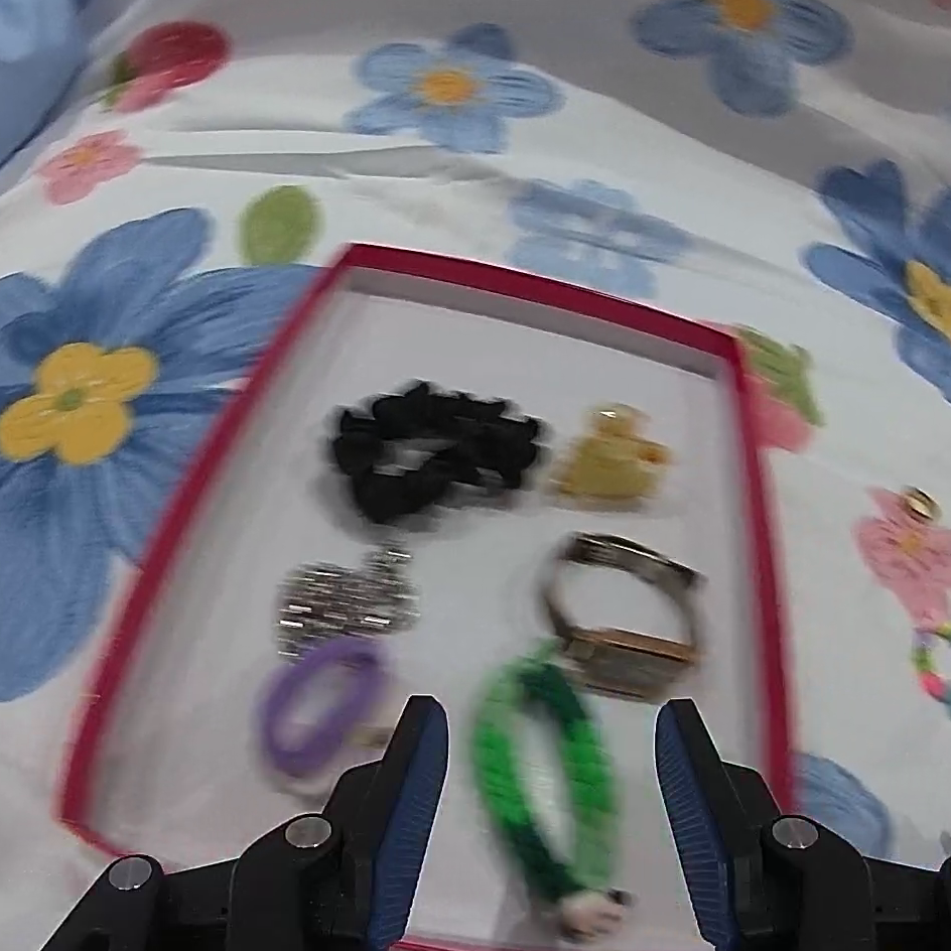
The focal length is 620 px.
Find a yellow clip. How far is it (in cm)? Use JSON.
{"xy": [609, 466], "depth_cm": 24.2}
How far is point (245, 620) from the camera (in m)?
0.191
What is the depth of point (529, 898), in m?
0.162
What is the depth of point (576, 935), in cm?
15.7
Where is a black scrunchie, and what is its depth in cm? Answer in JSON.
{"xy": [487, 448], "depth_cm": 23.1}
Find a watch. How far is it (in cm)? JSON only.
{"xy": [616, 662], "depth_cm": 19.8}
